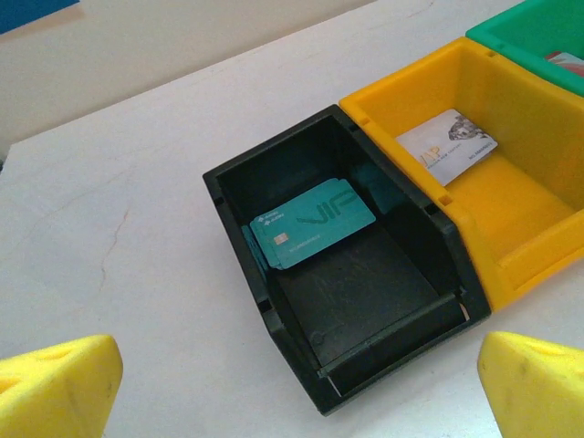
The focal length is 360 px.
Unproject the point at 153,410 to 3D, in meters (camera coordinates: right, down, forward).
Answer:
(-0.103, 0.142, 0.263)

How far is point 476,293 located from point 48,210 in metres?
0.460

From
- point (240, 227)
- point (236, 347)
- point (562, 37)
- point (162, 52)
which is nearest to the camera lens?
point (240, 227)

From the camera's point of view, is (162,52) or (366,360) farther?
(162,52)

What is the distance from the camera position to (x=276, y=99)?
431 mm

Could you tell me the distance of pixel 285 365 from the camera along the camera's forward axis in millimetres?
257

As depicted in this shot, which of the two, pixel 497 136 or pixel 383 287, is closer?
pixel 383 287

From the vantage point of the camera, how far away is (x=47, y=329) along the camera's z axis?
1.082 feet

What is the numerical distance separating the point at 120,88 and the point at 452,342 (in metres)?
0.530

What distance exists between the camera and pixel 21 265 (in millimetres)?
386

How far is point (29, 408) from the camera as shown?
65 mm

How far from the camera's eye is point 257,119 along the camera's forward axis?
0.420m

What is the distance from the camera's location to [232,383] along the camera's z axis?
0.852 feet

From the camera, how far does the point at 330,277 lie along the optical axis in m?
0.282

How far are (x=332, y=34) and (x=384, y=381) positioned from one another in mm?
431

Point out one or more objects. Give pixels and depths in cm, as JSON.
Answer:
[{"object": "black bin", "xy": [265, 301], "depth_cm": 20.3}]

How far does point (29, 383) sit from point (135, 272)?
29.1 cm

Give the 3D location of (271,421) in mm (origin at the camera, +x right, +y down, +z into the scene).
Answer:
(-14, 136, 239)
